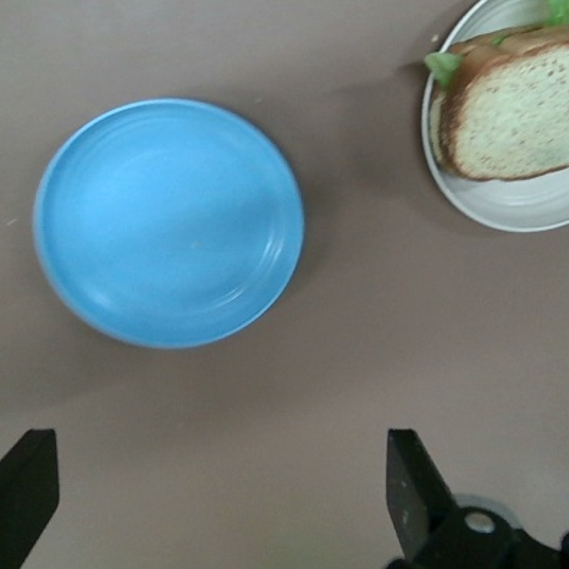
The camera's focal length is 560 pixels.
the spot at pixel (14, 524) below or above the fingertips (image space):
below
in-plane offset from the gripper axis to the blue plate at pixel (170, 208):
left by 6 cm / up by 5 cm
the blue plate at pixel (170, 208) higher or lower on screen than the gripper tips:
higher
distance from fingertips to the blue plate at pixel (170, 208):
29 cm
